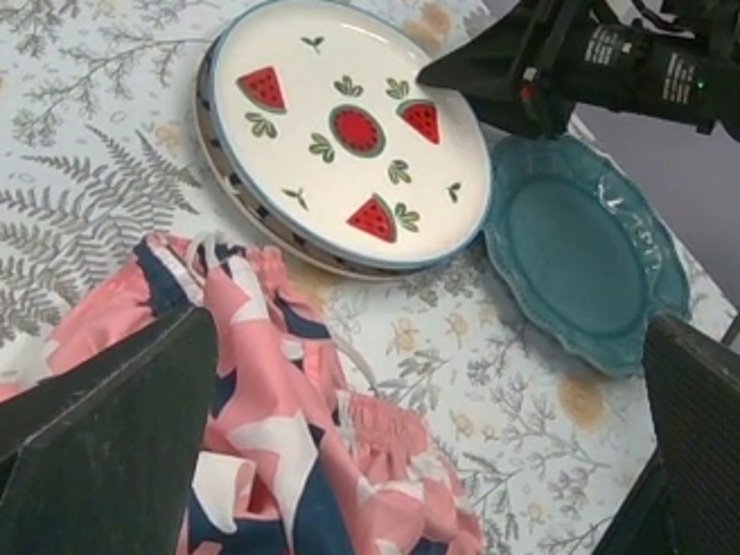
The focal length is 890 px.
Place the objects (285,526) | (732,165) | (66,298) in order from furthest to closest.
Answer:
(732,165)
(66,298)
(285,526)

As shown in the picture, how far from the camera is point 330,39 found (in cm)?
61.0

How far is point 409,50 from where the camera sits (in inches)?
25.22

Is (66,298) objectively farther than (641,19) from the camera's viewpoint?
No

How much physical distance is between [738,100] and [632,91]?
0.069m

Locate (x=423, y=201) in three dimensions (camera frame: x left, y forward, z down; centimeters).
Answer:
(-3.5, 58.0, -5.0)

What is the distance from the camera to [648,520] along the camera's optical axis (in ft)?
1.886

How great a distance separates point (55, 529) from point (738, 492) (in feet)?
0.246

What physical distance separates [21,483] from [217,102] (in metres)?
0.454

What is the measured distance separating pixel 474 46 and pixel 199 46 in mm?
188

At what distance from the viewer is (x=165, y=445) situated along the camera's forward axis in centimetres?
12.8

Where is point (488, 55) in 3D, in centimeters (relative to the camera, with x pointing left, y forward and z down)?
(-8.2, 60.1, -15.4)

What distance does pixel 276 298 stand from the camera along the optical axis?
18.96 inches

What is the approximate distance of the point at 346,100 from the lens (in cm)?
59.1

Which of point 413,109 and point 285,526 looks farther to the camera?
point 413,109

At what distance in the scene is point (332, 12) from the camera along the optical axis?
2.015ft

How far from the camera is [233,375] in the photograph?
14.96 inches

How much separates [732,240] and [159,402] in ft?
2.466

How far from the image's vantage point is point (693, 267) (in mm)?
755

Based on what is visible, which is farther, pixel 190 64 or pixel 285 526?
pixel 190 64

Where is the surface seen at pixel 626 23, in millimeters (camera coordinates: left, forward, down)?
(-171, 572, -169)

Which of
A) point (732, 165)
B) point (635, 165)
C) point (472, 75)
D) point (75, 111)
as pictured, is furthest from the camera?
point (635, 165)

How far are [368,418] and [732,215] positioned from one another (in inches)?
17.86
